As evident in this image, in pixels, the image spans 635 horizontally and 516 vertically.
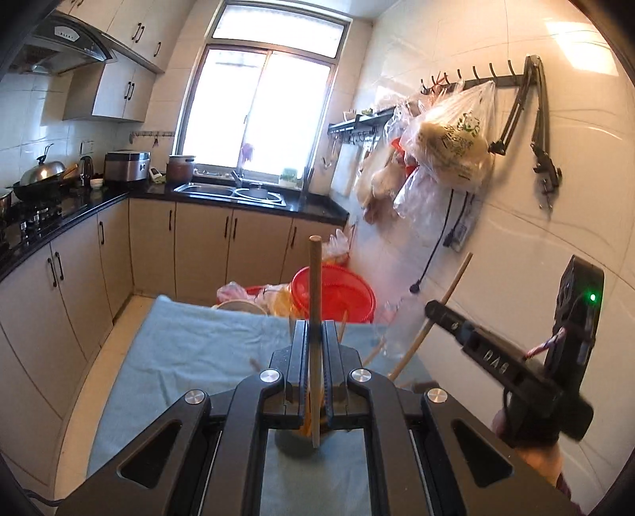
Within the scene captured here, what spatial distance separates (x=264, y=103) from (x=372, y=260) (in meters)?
1.526

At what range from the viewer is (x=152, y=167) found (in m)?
1.527

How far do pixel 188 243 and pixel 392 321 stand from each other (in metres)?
1.298

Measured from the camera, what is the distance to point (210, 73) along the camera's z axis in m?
1.410

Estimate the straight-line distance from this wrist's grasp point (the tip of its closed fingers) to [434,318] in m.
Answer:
0.122

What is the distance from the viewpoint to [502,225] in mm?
492

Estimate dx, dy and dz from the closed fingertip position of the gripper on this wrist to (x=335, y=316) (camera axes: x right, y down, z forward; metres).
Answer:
(0.079, 0.174, 0.835)

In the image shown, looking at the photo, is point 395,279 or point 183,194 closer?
point 395,279

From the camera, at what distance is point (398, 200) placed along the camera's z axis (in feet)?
2.428

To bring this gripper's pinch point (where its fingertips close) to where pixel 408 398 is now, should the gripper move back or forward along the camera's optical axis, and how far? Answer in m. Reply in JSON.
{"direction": "back", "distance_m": 0.059}

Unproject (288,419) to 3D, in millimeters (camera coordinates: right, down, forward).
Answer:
(-9, 50, 67)

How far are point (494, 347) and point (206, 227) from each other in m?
1.493

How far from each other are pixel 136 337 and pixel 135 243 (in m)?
1.237

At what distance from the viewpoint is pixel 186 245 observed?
138.2cm

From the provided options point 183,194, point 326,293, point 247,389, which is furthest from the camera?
point 183,194

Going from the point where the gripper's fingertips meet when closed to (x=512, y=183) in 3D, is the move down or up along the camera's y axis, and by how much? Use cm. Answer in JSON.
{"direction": "up", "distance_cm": 24.4}

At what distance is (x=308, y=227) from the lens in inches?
58.89

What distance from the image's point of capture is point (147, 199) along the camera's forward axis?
3.919 ft

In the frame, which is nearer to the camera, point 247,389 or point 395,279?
point 247,389

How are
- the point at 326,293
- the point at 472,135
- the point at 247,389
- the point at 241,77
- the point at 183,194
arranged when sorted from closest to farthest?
1. the point at 247,389
2. the point at 472,135
3. the point at 326,293
4. the point at 183,194
5. the point at 241,77

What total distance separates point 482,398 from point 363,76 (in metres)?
2.099

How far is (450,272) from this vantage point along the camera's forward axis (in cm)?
67.1

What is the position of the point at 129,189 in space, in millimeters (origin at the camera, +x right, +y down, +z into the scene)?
(-1174, -472, 1162)

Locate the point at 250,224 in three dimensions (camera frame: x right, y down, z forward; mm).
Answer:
(-391, -238, 1417)

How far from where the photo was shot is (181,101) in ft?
4.526

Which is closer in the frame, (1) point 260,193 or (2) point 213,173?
(1) point 260,193

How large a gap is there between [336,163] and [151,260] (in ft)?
4.932
